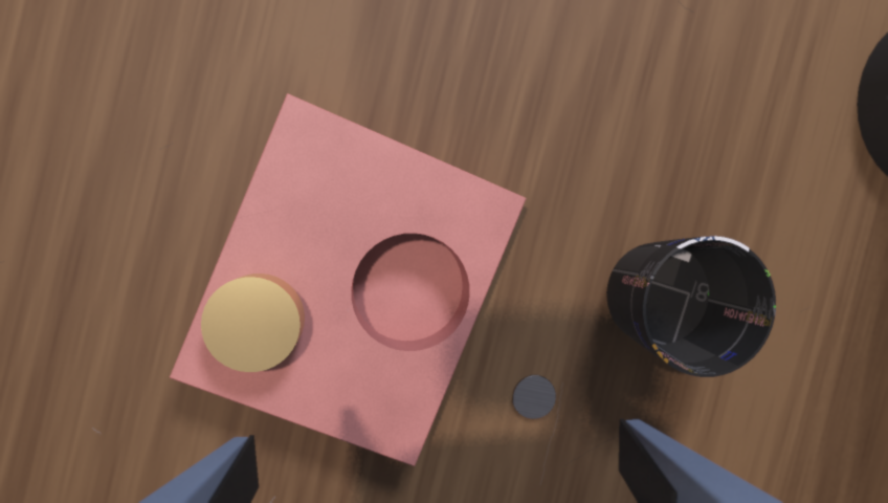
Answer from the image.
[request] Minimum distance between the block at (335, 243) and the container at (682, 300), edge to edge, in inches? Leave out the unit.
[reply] 2.1
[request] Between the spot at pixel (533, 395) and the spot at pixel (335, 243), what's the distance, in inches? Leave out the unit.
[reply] 4.5
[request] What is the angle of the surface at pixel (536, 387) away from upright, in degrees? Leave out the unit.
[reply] 90
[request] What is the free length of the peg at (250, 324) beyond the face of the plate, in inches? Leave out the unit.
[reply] 0.6
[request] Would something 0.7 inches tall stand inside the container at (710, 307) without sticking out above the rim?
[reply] yes
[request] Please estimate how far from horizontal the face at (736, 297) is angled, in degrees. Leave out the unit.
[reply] 85
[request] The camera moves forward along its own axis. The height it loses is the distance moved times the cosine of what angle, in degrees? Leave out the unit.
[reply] 7
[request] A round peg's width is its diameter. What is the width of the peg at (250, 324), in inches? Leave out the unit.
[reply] 1.4
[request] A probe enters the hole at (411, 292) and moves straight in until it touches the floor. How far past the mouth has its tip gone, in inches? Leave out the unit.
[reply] 0.8
